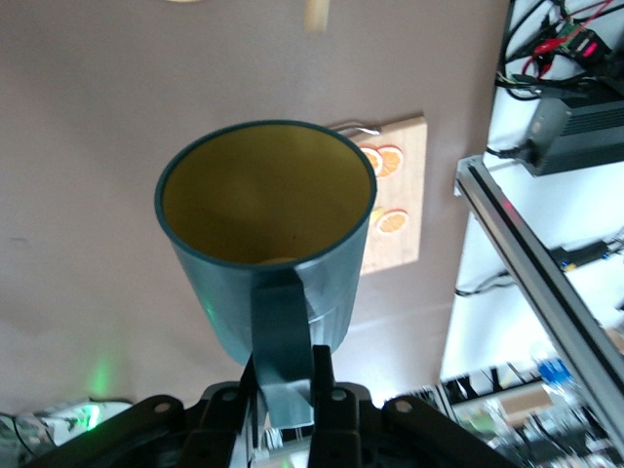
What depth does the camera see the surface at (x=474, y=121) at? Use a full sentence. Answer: The surface at (x=474, y=121) is at a depth of 53.4 centimeters.
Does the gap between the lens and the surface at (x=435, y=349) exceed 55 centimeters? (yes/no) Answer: yes
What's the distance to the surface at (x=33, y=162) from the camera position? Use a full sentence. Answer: The depth at the surface at (x=33, y=162) is 44.8 centimeters.
